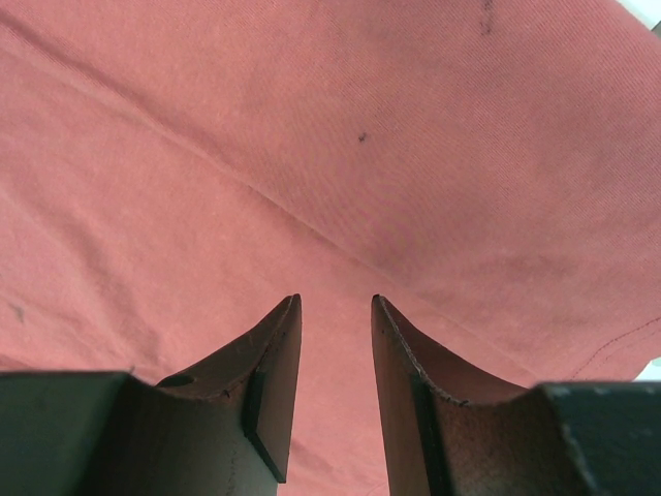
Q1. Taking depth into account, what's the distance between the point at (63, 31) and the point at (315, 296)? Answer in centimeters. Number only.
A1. 14

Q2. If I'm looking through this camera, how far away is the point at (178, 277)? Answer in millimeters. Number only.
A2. 202

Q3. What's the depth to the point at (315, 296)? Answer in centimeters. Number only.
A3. 19

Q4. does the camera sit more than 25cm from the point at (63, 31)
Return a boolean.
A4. False

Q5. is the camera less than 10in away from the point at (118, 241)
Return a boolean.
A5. True

